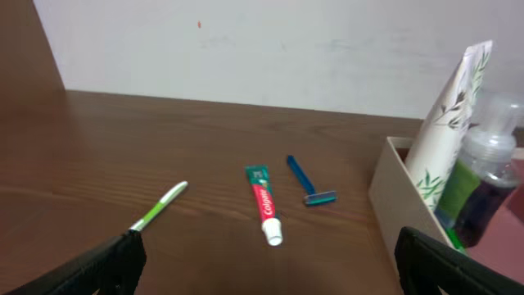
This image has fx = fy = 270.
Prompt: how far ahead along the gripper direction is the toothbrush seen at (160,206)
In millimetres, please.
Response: 188 millimetres.

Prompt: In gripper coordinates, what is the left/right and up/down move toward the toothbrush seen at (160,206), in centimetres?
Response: 12.7 centimetres to the left / 13.4 centimetres down.

